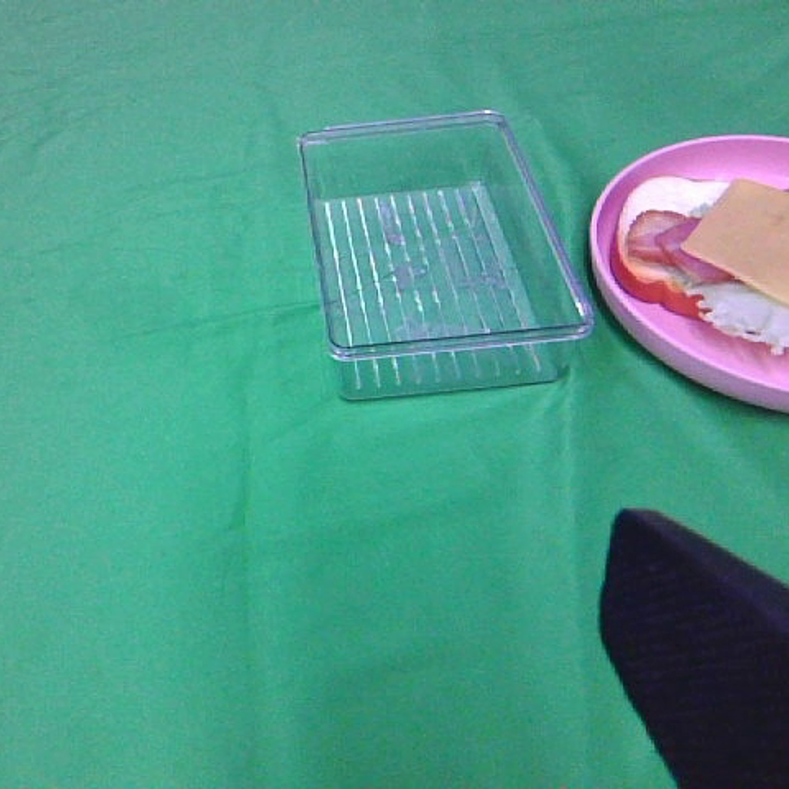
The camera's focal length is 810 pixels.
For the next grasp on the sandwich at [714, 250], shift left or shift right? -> right
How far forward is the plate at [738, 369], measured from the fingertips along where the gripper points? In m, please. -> 0.294
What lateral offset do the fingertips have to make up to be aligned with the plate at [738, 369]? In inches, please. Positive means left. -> -9.7
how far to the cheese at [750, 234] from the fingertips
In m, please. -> 0.419
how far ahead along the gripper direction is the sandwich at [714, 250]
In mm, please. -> 326
